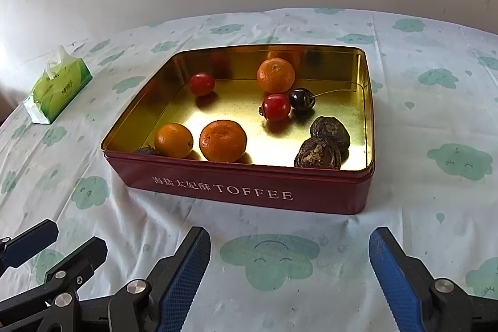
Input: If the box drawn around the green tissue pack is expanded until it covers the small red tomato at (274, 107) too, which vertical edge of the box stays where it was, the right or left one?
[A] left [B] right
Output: [A]
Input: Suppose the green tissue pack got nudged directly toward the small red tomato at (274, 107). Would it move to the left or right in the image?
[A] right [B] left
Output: [A]
